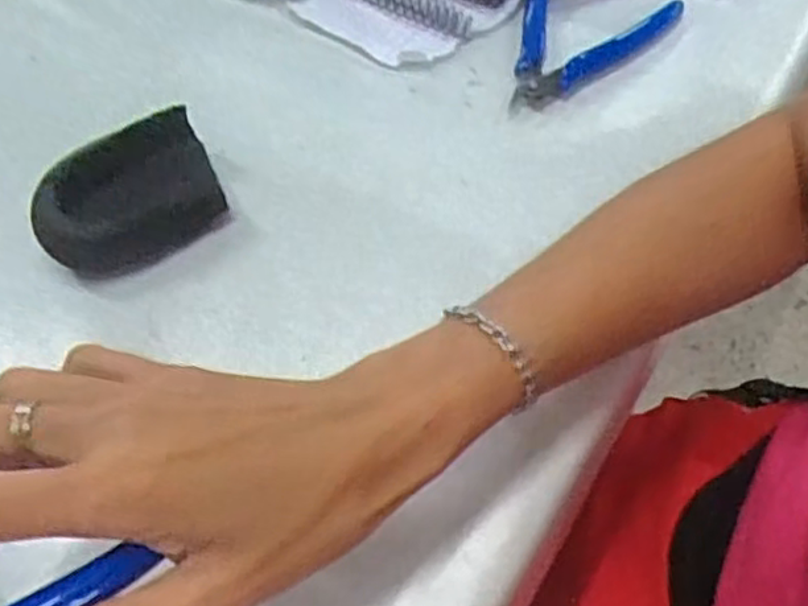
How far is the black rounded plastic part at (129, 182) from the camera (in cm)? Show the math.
Edge pixels: (38, 243), (210, 160)
Actual span ≈ 9.3 cm
Apparent span = √((210 - 38)² + (243 - 160)²) = 191 px
Focal length ≈ 820 px
Distance = focal length · actual span / apparent span = 820 · 9.3 / 191 = 39.9 cm
